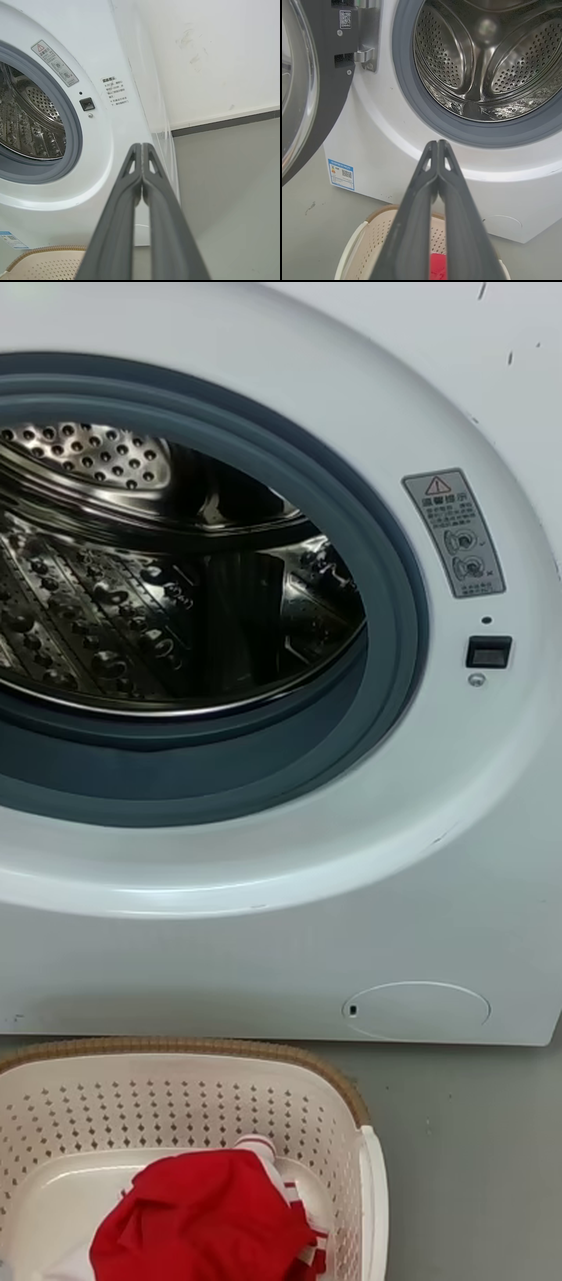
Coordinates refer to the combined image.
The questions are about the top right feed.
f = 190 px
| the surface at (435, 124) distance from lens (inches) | 15.2 |
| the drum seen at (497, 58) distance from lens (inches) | 25.4 |
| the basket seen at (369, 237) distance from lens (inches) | 17.5 |
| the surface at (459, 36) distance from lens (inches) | 24.6 |
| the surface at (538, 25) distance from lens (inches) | 21.6 |
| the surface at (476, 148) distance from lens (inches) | 15.8 |
